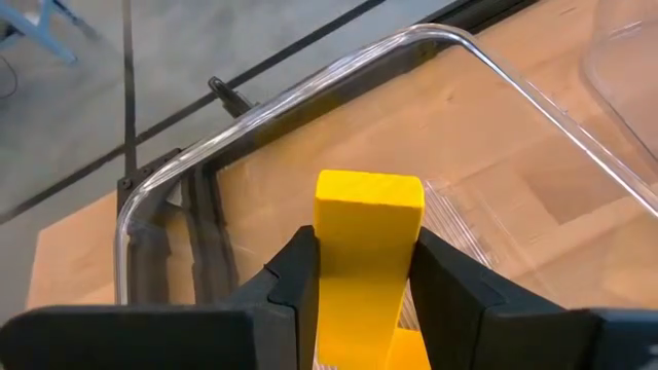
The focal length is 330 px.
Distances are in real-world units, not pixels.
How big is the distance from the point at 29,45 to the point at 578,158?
3570 mm

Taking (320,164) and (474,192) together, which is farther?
(320,164)

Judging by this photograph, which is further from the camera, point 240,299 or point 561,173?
point 561,173

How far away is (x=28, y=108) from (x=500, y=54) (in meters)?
2.854

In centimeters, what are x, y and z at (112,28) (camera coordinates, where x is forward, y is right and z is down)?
(223.6, -149.2, -108.6)

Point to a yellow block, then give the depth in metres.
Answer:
[367, 243], 0.095 metres

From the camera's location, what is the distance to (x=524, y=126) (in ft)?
0.690

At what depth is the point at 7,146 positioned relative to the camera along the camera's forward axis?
2011mm

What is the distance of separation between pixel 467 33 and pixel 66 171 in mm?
2092

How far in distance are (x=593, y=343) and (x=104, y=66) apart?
2601 millimetres

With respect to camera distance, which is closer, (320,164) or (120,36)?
(320,164)

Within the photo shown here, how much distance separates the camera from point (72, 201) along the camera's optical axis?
62.59 inches

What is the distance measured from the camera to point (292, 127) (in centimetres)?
27.2

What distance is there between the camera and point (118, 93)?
1.869 m

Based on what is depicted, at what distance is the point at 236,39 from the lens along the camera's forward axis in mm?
1715

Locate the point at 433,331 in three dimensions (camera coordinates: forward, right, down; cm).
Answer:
(8.3, 2.5, 3.6)

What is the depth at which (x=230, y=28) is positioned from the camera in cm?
177.3

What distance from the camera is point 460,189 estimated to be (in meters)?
0.207
